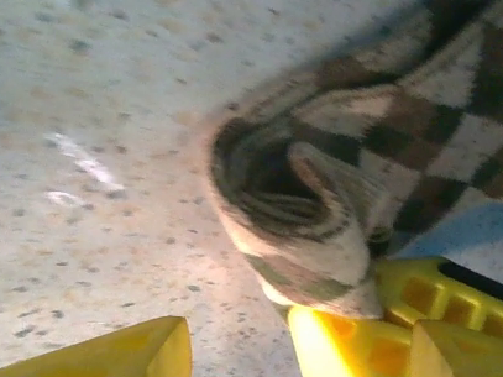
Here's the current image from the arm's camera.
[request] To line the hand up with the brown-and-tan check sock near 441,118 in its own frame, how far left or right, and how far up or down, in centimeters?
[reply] right by 3.6cm, up by 2.8cm
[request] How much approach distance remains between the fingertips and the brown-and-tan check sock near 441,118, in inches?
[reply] about 1.9in
